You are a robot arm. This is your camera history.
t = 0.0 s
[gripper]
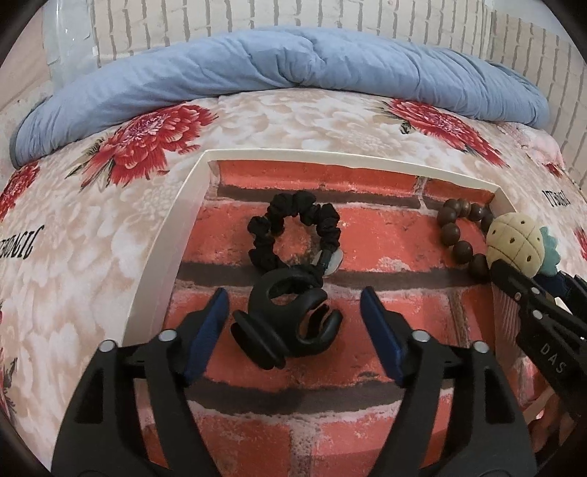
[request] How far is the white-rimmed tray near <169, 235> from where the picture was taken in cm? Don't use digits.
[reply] thirteen centimetres
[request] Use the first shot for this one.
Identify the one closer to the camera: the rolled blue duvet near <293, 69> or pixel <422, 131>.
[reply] pixel <422, 131>
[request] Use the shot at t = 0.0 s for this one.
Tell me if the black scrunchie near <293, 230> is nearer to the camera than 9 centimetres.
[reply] no
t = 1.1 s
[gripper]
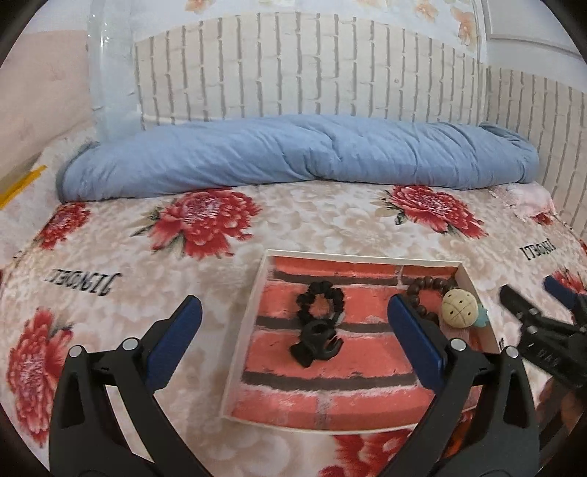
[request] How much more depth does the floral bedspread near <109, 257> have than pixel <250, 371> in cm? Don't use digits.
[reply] fourteen centimetres
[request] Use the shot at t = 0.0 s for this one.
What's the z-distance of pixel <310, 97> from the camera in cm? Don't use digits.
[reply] thirty-seven centimetres
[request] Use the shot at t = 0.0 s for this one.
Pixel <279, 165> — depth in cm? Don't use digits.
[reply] nineteen centimetres
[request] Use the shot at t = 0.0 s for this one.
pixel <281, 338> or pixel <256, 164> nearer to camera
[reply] pixel <281, 338>
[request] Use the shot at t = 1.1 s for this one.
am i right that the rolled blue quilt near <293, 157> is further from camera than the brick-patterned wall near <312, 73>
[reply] no
